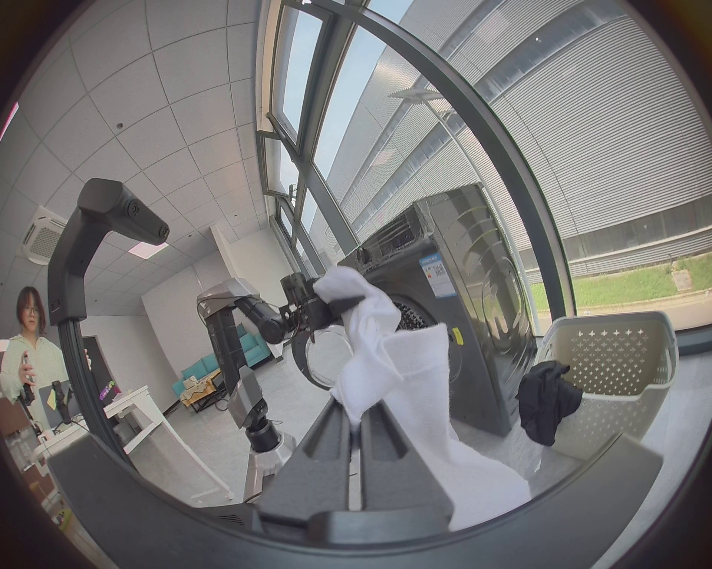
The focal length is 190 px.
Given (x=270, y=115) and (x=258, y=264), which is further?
(x=258, y=264)

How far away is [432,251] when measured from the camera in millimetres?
430

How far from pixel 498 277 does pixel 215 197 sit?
12.465 feet

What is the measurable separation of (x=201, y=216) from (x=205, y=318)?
3653 mm

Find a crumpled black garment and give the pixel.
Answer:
(547, 400)

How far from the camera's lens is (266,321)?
0.40 metres

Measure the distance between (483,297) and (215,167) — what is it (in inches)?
130.04

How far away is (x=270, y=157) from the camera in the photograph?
2413 mm

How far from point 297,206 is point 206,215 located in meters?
1.82

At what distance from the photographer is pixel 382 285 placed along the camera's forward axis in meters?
0.68

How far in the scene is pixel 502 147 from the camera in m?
0.44

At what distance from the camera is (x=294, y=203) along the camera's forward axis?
306.9 cm

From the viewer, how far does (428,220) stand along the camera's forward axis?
1.362 ft

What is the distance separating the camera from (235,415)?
39.6cm

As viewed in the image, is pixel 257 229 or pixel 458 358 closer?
pixel 458 358

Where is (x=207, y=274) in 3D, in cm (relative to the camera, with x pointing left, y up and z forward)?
(356.4, 20.8, 396.9)

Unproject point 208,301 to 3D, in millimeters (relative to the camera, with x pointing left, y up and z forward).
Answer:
(361, -45, 405)

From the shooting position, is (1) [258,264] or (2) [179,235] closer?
(2) [179,235]
